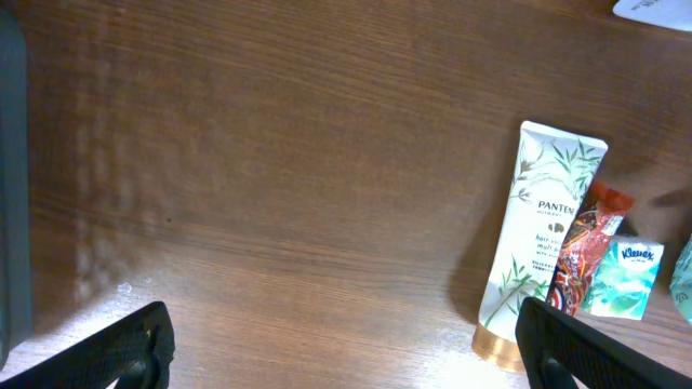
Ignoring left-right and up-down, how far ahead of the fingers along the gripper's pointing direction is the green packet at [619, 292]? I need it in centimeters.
17.3 cm
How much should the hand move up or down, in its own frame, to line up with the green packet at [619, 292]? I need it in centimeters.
down: 14.4 cm
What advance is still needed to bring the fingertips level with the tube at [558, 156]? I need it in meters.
0.211 m
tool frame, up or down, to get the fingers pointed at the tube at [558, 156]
down
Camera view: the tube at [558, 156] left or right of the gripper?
right
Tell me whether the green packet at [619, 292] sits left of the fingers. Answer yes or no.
no
